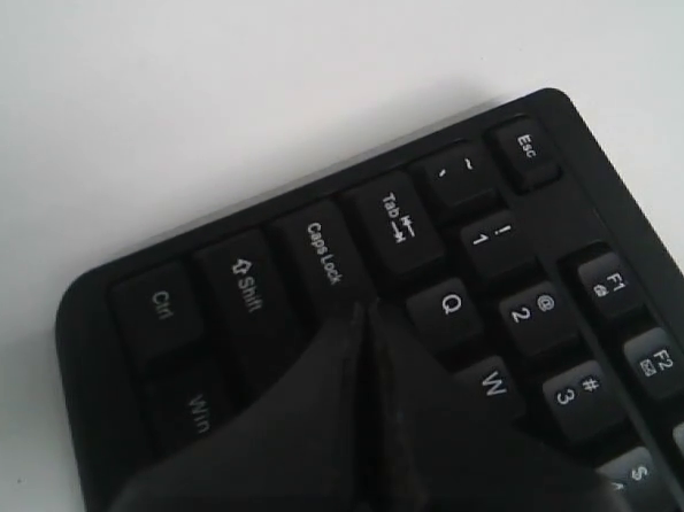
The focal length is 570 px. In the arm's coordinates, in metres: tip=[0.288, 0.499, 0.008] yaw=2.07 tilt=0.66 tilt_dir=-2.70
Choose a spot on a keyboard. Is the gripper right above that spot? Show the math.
Keyboard: pixel (498, 225)
Going straight down, the gripper lands at: (357, 374)
Offset right in the image ≈ 0.031 m
Offset up in the image ≈ 0.034 m
Image right, in the arm's axes = (cos(yaw), sin(yaw)) = (cos(2.07), sin(2.07)) = (-0.479, 0.878)
Image up, in the arm's axes = (-sin(yaw), cos(yaw)) = (-0.878, -0.479)
Move = offset right · image right + offset up · image up = 0.031 · (-0.479, 0.878) + 0.034 · (-0.878, -0.479) = (-0.045, 0.011) m
Target = tip + move = (0.288, 0.499) + (-0.045, 0.011) = (0.243, 0.510) m
Distance to move = √((-0.045)² + 0.011²) = 0.046 m
Lined up (within 0.02 m)? 0.046 ≥ 0.02, so no
